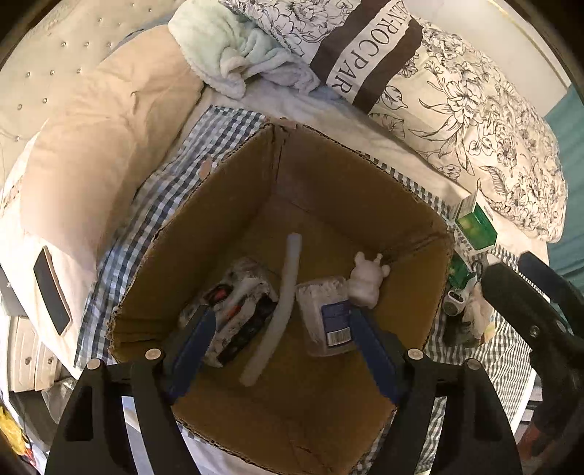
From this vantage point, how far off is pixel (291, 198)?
Its depth is about 0.303 meters.

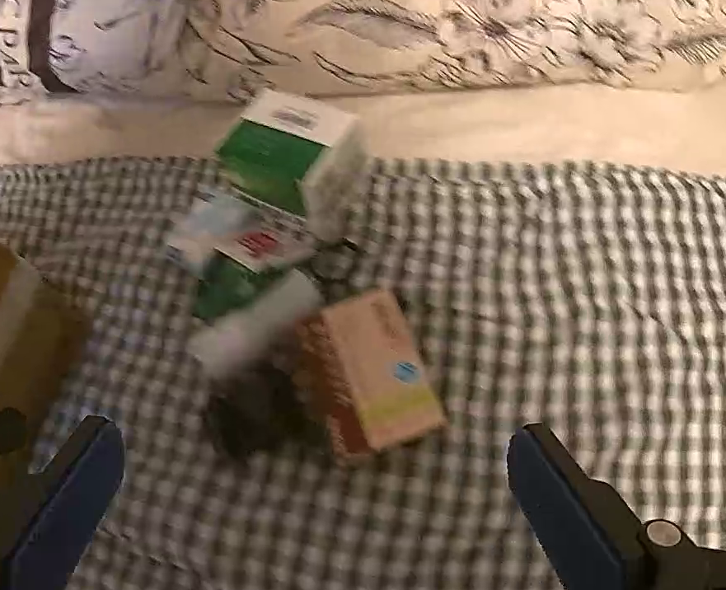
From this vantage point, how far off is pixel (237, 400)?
Its depth is about 0.315 meters.

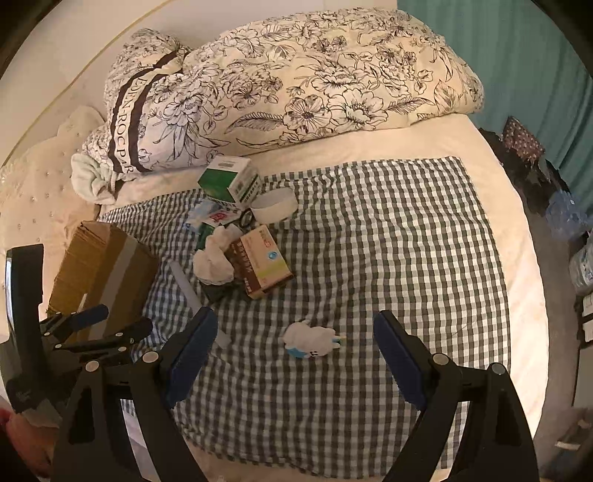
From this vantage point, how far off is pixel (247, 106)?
Its depth is about 0.429 meters.

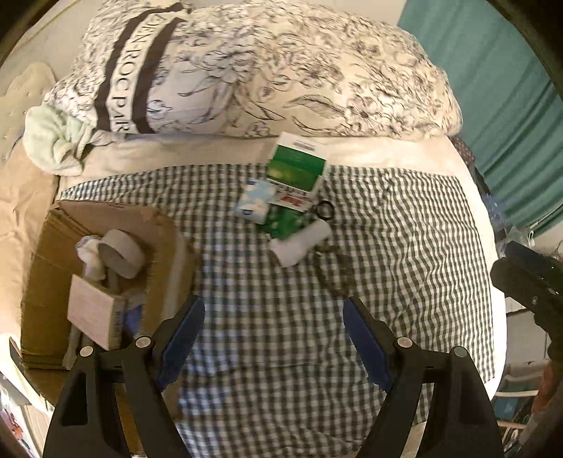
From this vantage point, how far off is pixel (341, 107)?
Its depth is about 0.382 meters.

